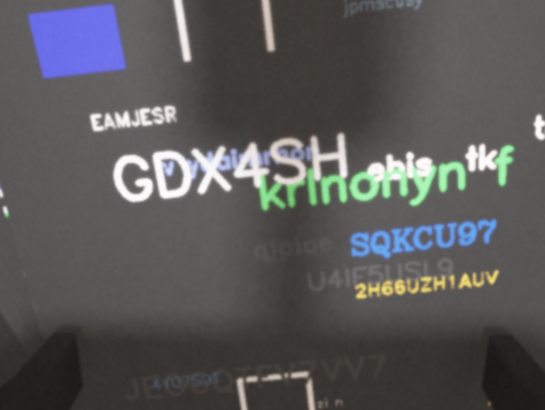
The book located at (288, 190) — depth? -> Roughly 13.2cm
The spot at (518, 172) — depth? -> Roughly 13.0cm
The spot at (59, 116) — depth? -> Roughly 12.7cm
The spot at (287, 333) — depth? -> Roughly 14.6cm
